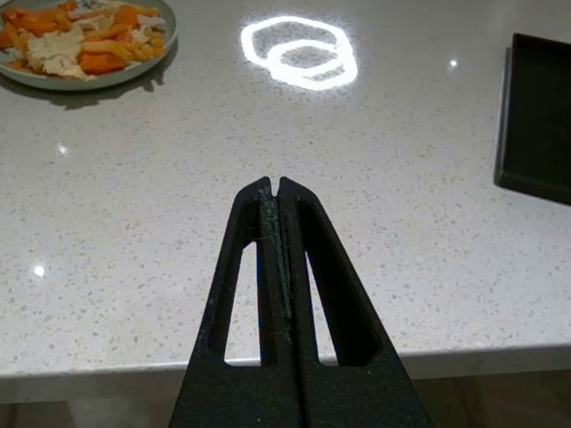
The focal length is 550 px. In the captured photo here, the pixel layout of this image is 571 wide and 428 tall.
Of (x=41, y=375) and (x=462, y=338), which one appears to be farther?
(x=462, y=338)

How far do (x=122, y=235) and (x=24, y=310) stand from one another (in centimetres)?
9.0

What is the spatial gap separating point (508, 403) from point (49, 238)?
47.97 inches

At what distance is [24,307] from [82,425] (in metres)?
0.950

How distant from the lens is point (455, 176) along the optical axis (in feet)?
1.623

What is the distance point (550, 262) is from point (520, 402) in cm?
102.4

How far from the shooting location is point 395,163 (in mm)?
497

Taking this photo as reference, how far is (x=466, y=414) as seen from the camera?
1.277 m

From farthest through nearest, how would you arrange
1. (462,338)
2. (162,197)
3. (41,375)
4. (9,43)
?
(9,43) → (162,197) → (462,338) → (41,375)

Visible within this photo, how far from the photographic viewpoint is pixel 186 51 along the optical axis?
593 millimetres

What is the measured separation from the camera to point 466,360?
14.84 inches

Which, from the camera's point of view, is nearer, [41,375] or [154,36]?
[41,375]

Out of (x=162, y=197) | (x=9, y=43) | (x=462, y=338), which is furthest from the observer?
(x=9, y=43)

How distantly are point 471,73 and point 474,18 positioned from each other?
5.03 inches

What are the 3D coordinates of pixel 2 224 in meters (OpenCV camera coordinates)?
(-0.218, 0.009, 0.400)

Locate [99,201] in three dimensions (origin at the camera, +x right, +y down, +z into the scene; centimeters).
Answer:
(-15.0, -1.0, 42.7)

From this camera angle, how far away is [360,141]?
51.3 cm

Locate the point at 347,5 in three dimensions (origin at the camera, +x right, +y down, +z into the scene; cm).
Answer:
(7.5, -25.9, 70.0)

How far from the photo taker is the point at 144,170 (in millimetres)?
458

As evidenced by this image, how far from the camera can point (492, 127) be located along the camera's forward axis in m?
0.548

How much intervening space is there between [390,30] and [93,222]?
0.431 meters

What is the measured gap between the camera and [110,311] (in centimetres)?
36.0

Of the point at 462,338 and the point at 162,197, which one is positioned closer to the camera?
the point at 462,338
